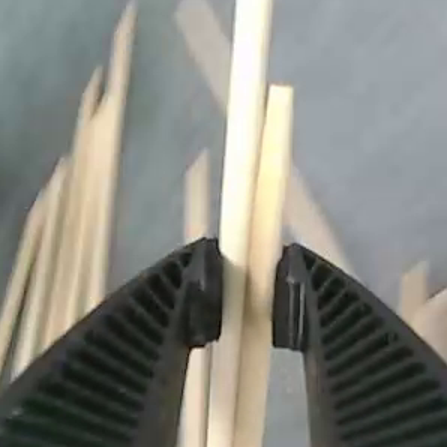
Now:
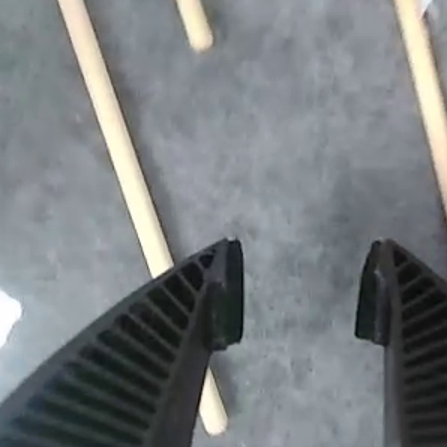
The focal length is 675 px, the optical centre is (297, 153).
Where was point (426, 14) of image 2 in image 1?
hidden
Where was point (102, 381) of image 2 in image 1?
on the gripper
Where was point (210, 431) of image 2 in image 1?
out of view
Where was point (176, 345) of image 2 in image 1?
on the gripper
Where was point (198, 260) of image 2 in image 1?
on the gripper
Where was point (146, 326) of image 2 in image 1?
on the gripper
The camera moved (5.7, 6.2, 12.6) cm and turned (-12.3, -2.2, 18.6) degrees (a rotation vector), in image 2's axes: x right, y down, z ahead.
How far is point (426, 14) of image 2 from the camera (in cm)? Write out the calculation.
Match in image 1: hidden, so can't triangulate
Estimated depth ≈ 17.7 cm
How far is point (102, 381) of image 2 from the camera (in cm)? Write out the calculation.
Match in image 1: it moves with the camera, so can't triangulate
Estimated depth ≈ 9.2 cm
